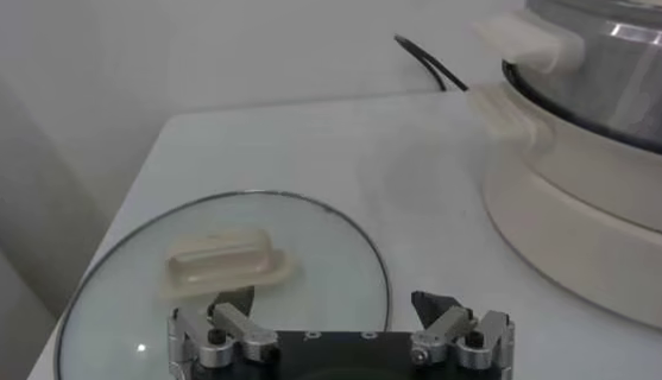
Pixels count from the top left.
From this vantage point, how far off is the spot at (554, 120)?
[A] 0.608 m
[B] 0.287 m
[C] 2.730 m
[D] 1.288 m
B
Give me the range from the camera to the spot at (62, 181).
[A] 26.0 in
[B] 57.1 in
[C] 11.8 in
A
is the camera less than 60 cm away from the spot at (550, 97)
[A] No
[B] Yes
B
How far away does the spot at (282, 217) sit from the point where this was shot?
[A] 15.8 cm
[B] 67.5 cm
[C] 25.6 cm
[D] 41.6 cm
D
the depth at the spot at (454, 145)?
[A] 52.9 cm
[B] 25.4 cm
A
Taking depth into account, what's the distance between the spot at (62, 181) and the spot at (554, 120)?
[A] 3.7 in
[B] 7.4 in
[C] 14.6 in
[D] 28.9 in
D
